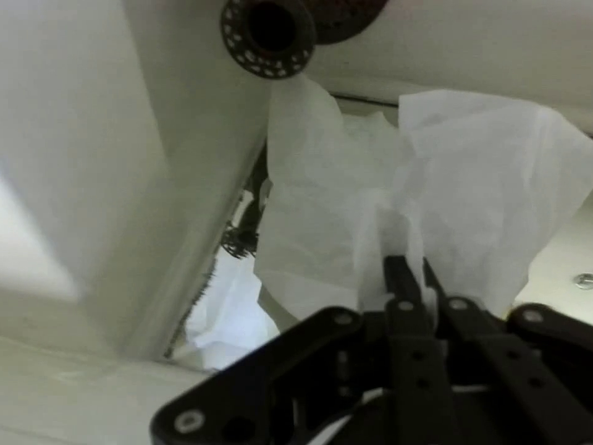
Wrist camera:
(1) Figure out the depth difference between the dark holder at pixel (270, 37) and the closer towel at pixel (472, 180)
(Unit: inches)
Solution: It's 1.7 inches deeper.
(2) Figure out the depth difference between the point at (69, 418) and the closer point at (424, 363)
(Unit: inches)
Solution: It's 2.3 inches deeper.
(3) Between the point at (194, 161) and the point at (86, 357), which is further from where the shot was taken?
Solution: Farther: the point at (194, 161)
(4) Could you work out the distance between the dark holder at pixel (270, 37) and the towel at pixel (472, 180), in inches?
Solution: roughly 4.3 inches
